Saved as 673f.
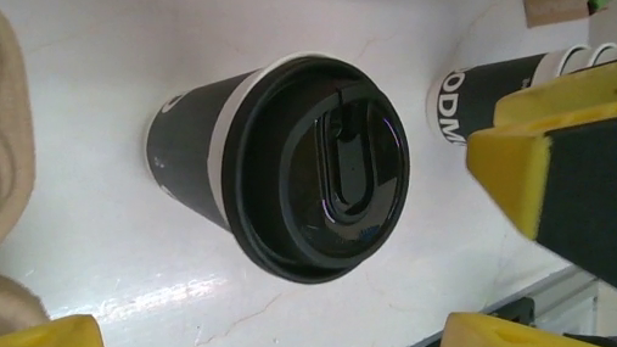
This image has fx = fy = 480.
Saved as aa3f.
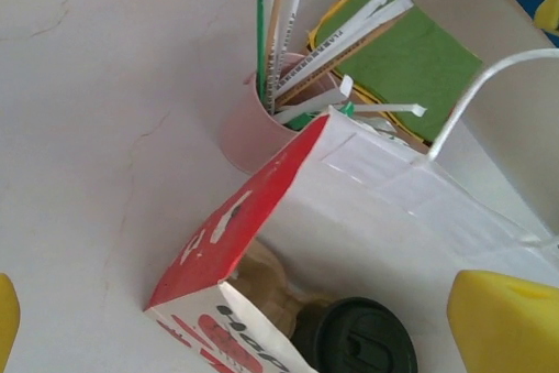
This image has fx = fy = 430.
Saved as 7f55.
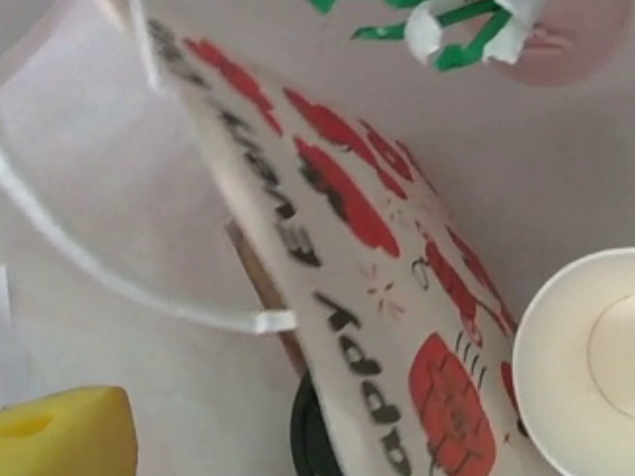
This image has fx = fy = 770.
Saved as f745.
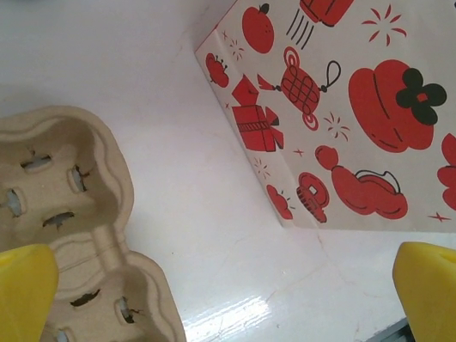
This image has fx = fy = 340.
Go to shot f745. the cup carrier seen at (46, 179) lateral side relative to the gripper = Left
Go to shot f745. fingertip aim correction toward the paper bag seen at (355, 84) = 0.081 metres to the right and 0.011 metres up
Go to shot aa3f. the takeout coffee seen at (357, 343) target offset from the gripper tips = 0.096 metres to the right, 0.208 metres down and 0.152 metres forward
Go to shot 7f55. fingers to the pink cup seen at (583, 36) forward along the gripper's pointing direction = 0.303 metres
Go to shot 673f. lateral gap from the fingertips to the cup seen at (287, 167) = 0.006 metres to the right
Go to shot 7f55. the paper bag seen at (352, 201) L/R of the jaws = Left
